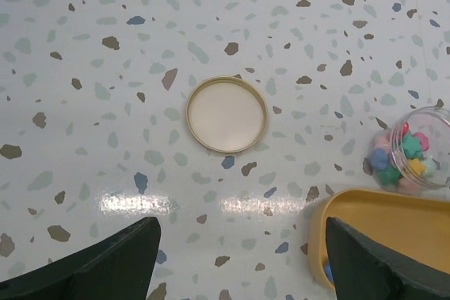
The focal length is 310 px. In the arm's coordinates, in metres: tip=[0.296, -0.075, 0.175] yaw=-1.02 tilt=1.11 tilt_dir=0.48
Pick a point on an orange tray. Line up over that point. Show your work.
Orange tray: at (449, 236)
Spot straight below the gripper: (224, 240)
Error right in the image: about 0.252 m
Error up in the image: about 0.006 m
Image right, in the arm's axes = (cos(yaw), sin(yaw)) = (cos(-1.02), sin(-1.02)) = (0.523, -0.852)
Image up, in the arm's axes = (-sin(yaw), cos(yaw)) = (0.852, 0.523)
Move = error right * image right + error up * image up = 0.252 * (0.523, -0.852) + 0.006 * (0.852, 0.523) = (0.137, -0.212) m
New position = tip + move = (0.296, -0.075) + (0.137, -0.212) = (0.433, -0.287) m
Length of the move = sqrt(0.137^2 + (-0.212)^2) = 0.252 m
Lined up before moving (within 0.02 m)? 0.252 >= 0.02, so no
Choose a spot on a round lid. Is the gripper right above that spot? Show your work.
Round lid: at (226, 109)
Spot straight below the gripper: (224, 240)
Error right in the image: about -0.002 m
Error up in the image: about 0.138 m
Image right, in the arm's axes = (cos(yaw), sin(yaw)) = (cos(-1.02), sin(-1.02)) = (0.523, -0.852)
Image up, in the arm's axes = (-sin(yaw), cos(yaw)) = (0.852, 0.523)
Move = error right * image right + error up * image up = -0.002 * (0.523, -0.852) + 0.138 * (0.852, 0.523) = (0.117, 0.074) m
New position = tip + move = (0.296, -0.075) + (0.117, 0.074) = (0.413, -0.001) m
Length of the move = sqrt(0.117^2 + 0.074^2) = 0.138 m
Lined up (within 0.02 m)? 0.138 >= 0.02, so no
